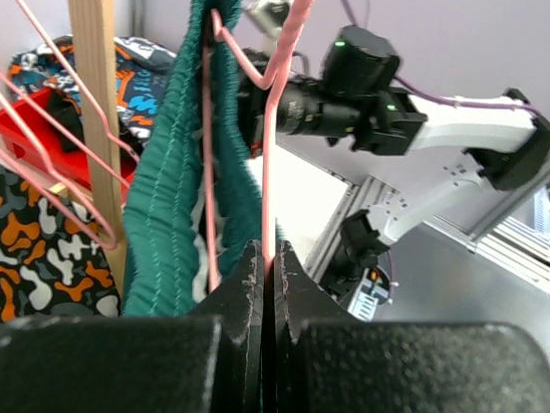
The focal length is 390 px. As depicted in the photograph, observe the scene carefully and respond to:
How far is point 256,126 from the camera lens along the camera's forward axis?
412 millimetres

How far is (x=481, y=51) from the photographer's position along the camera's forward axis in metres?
0.727

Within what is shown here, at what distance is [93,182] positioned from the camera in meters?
0.606

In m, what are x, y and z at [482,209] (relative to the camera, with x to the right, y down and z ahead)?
(0.491, 0.007, 0.926)

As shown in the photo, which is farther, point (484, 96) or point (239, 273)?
point (484, 96)

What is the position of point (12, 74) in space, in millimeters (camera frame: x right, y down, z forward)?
(-543, -272, 796)

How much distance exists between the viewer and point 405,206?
26.06 inches

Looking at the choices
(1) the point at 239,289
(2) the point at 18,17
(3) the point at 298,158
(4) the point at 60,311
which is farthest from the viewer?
(3) the point at 298,158

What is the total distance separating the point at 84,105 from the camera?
496 mm

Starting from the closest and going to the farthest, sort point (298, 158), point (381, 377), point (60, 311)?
point (381, 377)
point (60, 311)
point (298, 158)

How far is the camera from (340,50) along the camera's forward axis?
0.394m

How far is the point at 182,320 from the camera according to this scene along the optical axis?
0.034m

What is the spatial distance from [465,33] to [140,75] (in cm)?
66.6

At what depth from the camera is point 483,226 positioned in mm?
938

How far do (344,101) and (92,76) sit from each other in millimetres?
294

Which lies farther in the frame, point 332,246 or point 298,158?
point 298,158

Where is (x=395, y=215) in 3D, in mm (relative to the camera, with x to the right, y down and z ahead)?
(206, 15, 668)

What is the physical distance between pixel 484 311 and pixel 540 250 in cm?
31.9

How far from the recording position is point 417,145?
482mm

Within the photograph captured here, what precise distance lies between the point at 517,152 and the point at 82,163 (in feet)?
2.524

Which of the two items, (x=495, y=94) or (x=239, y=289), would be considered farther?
(x=495, y=94)

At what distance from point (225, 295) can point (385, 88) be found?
38.9 cm

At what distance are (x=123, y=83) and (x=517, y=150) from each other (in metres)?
0.737
